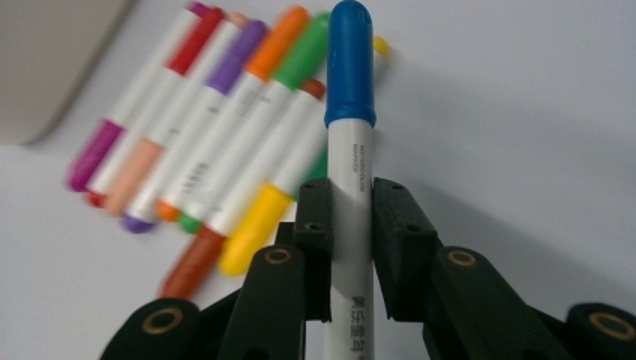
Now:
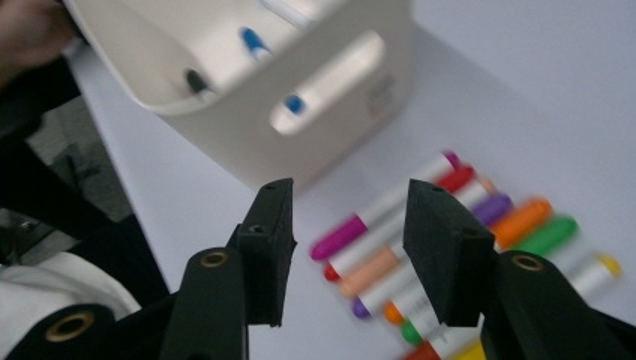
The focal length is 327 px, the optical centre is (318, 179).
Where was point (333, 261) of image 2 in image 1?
[95, 183]
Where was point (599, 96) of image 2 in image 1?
out of view
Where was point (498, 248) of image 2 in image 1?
[261, 82]
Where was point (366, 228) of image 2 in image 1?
[122, 128]
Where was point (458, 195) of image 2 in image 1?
[210, 46]
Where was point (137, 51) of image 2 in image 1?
out of view
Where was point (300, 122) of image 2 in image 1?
out of view
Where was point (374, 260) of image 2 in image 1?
[135, 159]
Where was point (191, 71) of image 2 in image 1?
out of view
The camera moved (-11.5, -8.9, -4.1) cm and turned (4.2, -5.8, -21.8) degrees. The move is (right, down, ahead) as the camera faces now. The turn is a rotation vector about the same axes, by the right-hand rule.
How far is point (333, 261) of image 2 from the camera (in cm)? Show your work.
Same point in image 1: (95, 183)
Lens distortion: small
Without the rotation = (95, 183) rotated by (-4.2, 5.8, 21.8) degrees = (150, 134)
Shift in x = 150 − 333 = -183 px
Pixels from centre = 150 − 318 = -168 px
Depth = (focal length × move right − pixels from centre × move ahead) ÷ shift = (327 × (-11.5) − (-168) × (-4.1)) ÷ (-183) = (-3760.5 − 688.8) ÷ (-183) = -4449.3 ÷ (-183) = 24.3 cm
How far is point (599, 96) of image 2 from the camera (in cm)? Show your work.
Same point in image 1: out of view, so can't triangulate
Estimated depth ≈ 25.3 cm
